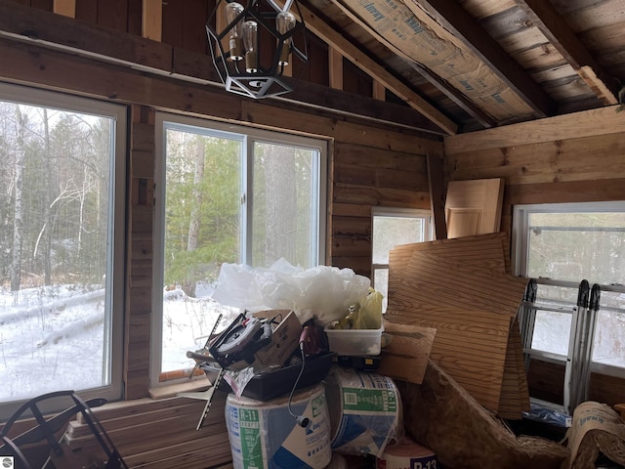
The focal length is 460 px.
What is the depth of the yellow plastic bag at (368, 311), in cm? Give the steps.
Edges: (371, 288), (370, 329)
True span ≈ 21.3 cm
Span in pixels = √((371 - 370)² + (329 - 288)²) = 41 px
Distance = focal length × true span / span in pixels = 460 × 21.3 / 41 = 239.0 cm
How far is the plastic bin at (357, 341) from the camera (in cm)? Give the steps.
Edges: (328, 343), (381, 341)
True span ≈ 26.3 cm
Span in pixels = √((381 - 328)² + (343 - 341)²) = 53 px
Distance = focal length × true span / span in pixels = 460 × 26.3 / 53 = 228.3 cm
